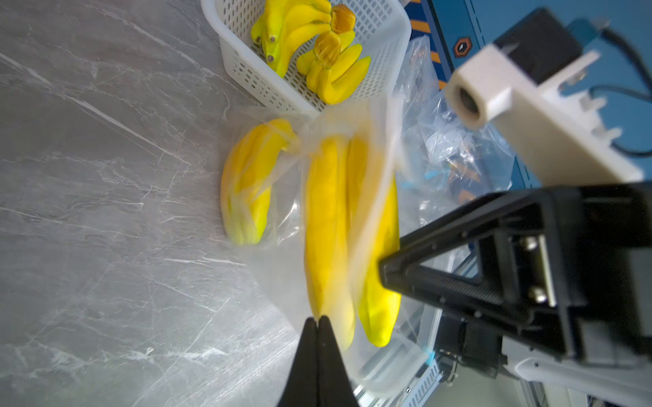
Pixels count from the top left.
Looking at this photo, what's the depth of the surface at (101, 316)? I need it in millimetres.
Roughly 236 millimetres from the viewpoint.
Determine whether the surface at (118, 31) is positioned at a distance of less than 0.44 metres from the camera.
yes
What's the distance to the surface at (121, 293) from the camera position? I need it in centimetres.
Close to 24.7 centimetres.
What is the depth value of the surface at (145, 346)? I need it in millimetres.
Around 250 millimetres.
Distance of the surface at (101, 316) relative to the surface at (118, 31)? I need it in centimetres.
~31.6 centimetres
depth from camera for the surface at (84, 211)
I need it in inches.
Depth: 9.5 inches.
